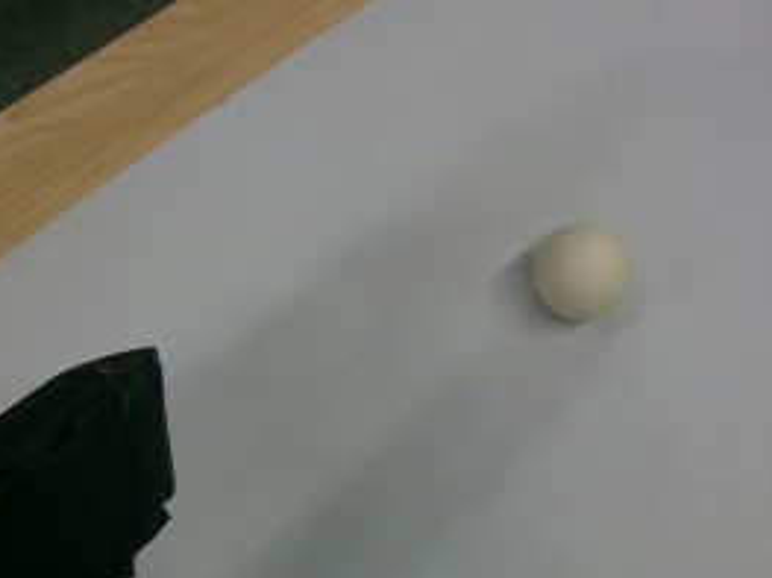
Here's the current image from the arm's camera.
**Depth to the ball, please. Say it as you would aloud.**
Two hundred forty-eight millimetres

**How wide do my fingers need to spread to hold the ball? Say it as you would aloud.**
Forty-one millimetres

